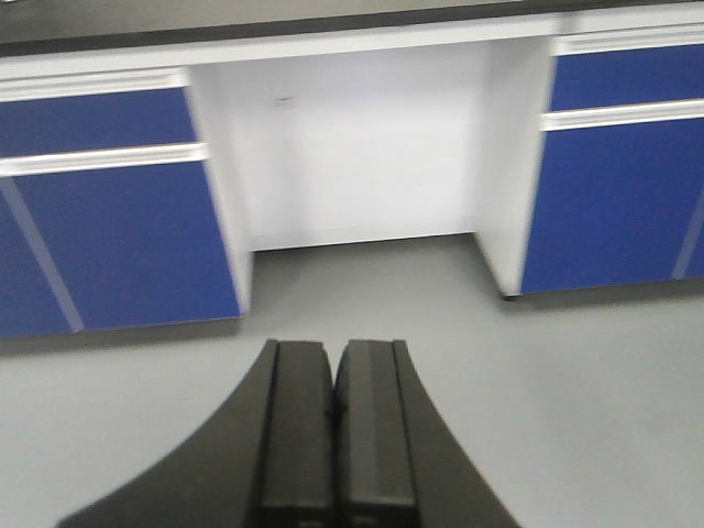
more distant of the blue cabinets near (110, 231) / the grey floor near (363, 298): the grey floor
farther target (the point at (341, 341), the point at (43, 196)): the point at (341, 341)
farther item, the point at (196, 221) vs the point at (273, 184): the point at (273, 184)
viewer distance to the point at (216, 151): 1.06 metres
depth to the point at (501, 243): 1.27 metres
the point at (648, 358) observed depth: 1.21 metres
